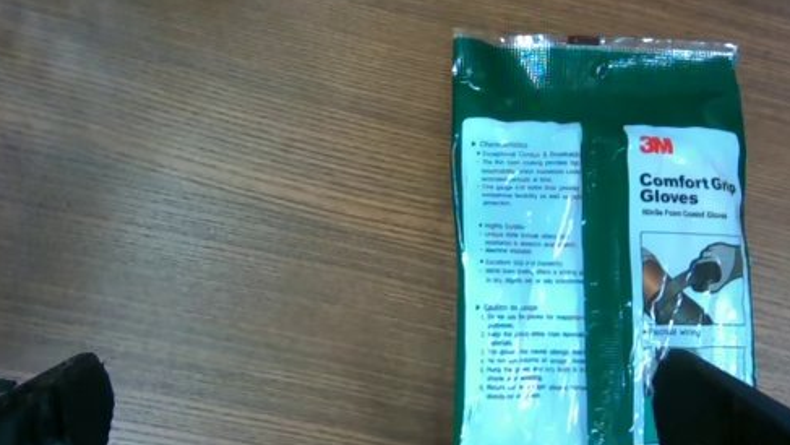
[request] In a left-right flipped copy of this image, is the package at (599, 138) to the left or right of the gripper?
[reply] Left
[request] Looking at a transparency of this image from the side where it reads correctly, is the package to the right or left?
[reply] Right
